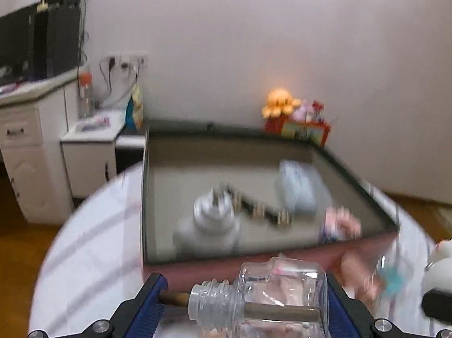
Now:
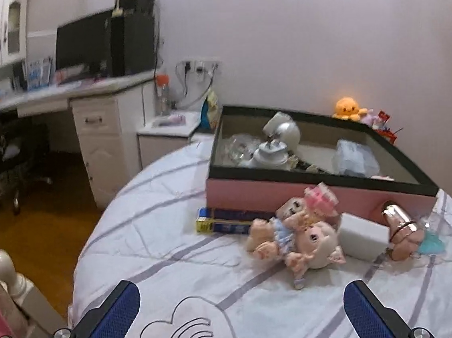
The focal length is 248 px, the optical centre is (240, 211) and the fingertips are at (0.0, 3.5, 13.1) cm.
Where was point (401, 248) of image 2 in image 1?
[363, 298]
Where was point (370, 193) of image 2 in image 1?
[330, 250]
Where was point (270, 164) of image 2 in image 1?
[215, 230]
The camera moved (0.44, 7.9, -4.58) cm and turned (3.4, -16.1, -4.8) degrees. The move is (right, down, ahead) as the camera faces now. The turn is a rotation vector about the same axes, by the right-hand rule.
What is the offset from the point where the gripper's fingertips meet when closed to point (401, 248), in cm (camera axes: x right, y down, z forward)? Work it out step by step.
Match in image 1: (363, 298)
Lens distortion: too large to triangulate
Depth ≈ 20.6 cm
Right of the camera ≈ 16.0 cm
Down from the camera ≈ 3.6 cm
From the fingertips = (right, down, depth) - fingertips = (16.0, 3.6, 20.6) - (0.0, 3.5, 13.1) = (16.0, 0.1, 7.5) cm
Would the fingertips close on that exact spot? no
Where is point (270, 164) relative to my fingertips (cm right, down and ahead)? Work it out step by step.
Match in image 1: (215, 230)
Lens distortion: small
With the camera's turn undone = (215, 230) rotated by (-3.4, 16.1, 4.8) degrees = (283, 246)
Parallax in y = 246 - 164 = 82 px
Pixels from centre = 246 - 211 = 35 px
Depth = (focal length * move down - pixels from centre * move ahead) / parallax = (248 * 7.9 - 35 * (-4.58)) / 82 = (1959.2 - (-160.3)) / 82 = 2119.5 / 82 = 25.8 cm
Right of the camera ≈ 3.2 cm
Down from the camera ≈ -5.1 cm
From the fingertips = (right, down, depth) - fingertips = (3.2, -5.1, 25.8) - (0.0, 3.5, 13.1) = (3.2, -8.6, 12.7) cm
Would the fingertips close on that exact spot? no
